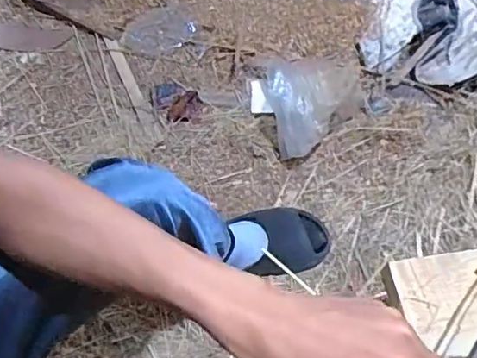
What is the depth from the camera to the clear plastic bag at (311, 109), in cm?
92.0
